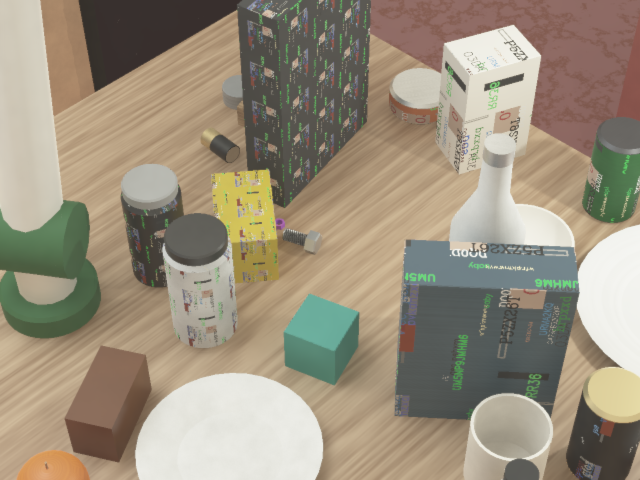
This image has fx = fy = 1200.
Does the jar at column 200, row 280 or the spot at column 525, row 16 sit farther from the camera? the spot at column 525, row 16
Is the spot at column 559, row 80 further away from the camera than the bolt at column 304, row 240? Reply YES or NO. YES
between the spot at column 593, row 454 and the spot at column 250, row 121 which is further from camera the spot at column 250, row 121
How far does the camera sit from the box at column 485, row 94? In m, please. 1.46 m
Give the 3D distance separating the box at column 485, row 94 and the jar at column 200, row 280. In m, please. 0.44 m
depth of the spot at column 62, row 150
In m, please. 1.58 m
